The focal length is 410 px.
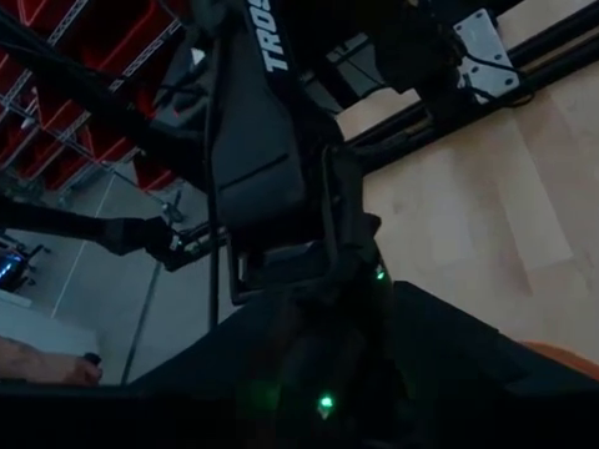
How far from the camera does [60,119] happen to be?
2141 millimetres

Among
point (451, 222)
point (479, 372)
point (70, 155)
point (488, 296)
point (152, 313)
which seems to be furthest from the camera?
point (70, 155)

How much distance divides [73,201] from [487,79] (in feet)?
15.489

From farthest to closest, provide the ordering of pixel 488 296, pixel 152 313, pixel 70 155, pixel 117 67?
pixel 70 155 > pixel 152 313 > pixel 117 67 > pixel 488 296

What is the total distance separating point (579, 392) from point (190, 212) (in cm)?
265.9

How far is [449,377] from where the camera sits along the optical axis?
0.072 m

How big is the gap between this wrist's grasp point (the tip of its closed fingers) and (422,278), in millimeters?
380

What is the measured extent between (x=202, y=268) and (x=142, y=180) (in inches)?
27.20

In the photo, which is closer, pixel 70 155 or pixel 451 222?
pixel 451 222

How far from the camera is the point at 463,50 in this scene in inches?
18.81

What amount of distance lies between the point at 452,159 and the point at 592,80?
166 mm

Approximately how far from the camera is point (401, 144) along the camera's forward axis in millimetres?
566

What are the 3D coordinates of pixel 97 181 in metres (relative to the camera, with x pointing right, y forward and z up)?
(-2.042, 4.091, 0.436)

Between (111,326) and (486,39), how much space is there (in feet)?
8.966

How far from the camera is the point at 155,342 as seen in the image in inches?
87.43

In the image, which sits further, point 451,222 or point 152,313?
point 152,313

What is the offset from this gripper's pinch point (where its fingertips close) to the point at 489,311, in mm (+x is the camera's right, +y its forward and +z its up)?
(176, 288, -66)

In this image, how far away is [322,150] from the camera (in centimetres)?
20.1

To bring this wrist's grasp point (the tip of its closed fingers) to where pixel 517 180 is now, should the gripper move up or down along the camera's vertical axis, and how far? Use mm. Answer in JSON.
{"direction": "up", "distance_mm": 68}

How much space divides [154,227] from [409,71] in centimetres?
55.9

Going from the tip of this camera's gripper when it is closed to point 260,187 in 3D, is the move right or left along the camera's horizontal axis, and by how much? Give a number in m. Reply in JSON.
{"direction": "left", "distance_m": 0.030}

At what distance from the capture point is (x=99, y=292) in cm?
305.3

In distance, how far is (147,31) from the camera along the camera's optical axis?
175.8cm

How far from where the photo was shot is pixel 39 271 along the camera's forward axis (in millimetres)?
4102

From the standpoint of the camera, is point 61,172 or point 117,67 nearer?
point 117,67

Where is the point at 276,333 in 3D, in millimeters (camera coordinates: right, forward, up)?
(-5, 82, -22)

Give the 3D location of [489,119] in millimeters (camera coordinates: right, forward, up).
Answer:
(240, 512, 133)
